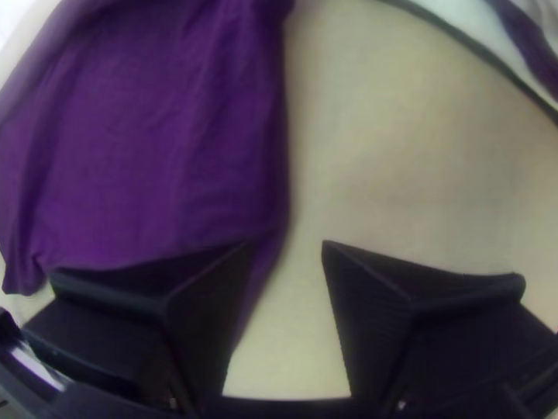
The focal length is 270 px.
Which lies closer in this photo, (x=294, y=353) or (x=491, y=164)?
(x=491, y=164)

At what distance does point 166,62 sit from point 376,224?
0.18m

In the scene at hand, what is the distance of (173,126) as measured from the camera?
0.16 metres

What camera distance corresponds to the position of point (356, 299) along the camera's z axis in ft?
0.24

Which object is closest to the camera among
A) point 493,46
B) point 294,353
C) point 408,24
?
point 493,46

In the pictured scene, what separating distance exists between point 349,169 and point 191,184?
9.6cm

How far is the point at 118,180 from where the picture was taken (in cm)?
18.2

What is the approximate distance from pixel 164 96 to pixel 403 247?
0.608 feet

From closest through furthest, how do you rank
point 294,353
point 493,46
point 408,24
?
point 493,46, point 408,24, point 294,353

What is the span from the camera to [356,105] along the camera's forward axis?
0.14 meters

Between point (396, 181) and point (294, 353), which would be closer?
point (396, 181)

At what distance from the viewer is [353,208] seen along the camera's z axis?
14.8 cm

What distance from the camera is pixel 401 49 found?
0.411ft

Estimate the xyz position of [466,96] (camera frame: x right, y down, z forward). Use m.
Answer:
(0.114, -0.065, 0.120)

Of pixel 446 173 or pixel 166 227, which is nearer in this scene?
pixel 446 173

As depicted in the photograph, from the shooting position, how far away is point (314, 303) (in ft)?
0.53

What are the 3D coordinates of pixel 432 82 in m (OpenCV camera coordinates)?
(0.090, -0.072, 0.125)

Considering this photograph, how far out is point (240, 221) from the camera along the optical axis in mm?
160

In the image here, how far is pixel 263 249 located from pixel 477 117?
0.513ft

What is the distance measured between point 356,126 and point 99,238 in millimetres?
225

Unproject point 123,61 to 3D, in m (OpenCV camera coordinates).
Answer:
(-0.132, -0.117, 0.168)

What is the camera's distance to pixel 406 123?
133 mm

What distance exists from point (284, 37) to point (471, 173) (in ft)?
0.47
